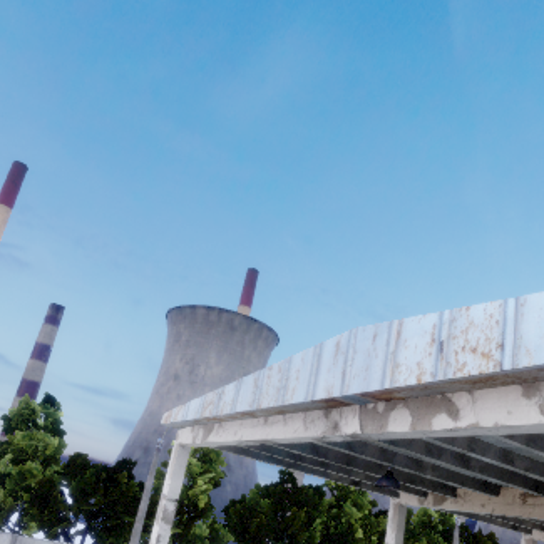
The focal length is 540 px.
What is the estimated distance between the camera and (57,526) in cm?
2484

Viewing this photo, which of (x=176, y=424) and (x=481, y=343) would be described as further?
(x=176, y=424)

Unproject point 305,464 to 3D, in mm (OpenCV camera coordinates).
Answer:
(816, 4763, 12560)

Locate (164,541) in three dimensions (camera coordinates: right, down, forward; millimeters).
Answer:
(-2416, 6118, 11256)

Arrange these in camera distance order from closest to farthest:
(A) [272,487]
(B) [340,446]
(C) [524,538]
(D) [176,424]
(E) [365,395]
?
(E) [365,395]
(B) [340,446]
(D) [176,424]
(C) [524,538]
(A) [272,487]

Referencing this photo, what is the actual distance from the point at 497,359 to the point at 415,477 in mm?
9067

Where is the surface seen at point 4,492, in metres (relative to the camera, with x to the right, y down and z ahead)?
(-15.09, 12.54, 28.19)

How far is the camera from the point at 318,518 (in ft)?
100

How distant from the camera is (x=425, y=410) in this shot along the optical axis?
6.05 metres

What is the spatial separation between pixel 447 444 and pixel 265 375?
334 centimetres

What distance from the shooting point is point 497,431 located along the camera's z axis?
5330 mm

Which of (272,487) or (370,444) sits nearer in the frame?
(370,444)

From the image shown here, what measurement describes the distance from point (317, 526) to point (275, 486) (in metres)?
4.85

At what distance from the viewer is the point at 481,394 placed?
550 centimetres

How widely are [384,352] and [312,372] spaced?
1513mm

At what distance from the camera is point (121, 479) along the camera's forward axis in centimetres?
2532

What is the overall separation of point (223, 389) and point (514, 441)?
5.15 m

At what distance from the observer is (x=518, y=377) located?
5011 mm

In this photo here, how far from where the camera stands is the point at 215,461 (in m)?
29.5

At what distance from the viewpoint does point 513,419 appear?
5.06 meters

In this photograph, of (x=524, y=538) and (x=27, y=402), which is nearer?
(x=524, y=538)

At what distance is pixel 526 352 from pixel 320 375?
320 cm

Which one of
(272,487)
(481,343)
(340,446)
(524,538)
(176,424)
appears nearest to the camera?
(481,343)
